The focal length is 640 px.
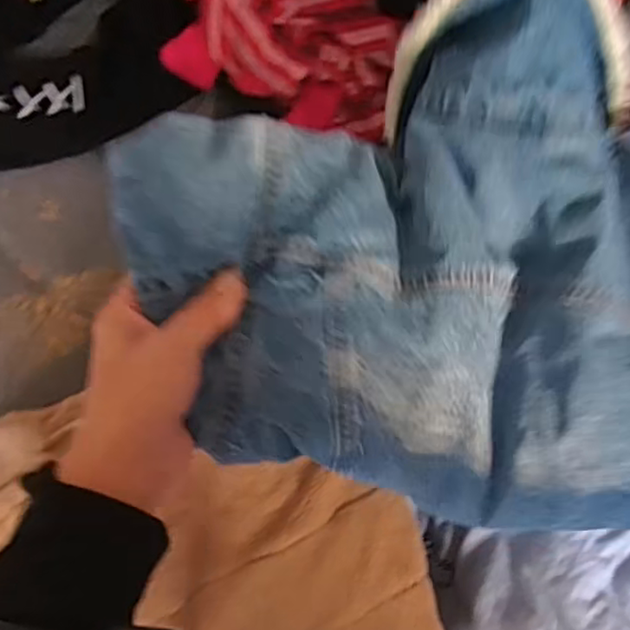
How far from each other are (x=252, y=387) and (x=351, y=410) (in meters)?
0.059

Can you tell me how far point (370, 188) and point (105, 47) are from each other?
618mm

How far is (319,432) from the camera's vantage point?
0.377m

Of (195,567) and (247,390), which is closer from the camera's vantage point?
(247,390)

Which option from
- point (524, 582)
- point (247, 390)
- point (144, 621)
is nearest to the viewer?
point (247, 390)

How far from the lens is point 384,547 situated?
572mm

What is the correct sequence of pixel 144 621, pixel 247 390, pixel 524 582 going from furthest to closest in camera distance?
pixel 524 582 > pixel 144 621 > pixel 247 390

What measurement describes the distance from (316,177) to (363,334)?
99 mm

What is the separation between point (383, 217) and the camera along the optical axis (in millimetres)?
401

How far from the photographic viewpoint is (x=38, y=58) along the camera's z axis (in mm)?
916

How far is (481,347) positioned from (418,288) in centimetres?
5.2

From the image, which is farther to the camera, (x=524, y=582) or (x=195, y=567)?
(x=524, y=582)

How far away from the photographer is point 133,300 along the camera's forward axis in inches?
14.43

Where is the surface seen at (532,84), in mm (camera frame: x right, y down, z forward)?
(124, -125, 378)

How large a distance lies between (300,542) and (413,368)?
275mm

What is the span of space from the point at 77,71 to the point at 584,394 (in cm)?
77.9

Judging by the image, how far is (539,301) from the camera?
0.391 meters

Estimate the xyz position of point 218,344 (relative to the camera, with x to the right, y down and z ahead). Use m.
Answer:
(-0.050, 0.019, 0.364)

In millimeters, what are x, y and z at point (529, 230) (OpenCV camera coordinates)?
(133, -50, 396)

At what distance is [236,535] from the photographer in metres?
0.553

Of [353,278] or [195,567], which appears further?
[195,567]

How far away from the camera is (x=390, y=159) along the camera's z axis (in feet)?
1.404

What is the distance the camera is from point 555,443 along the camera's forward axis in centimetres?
37.4
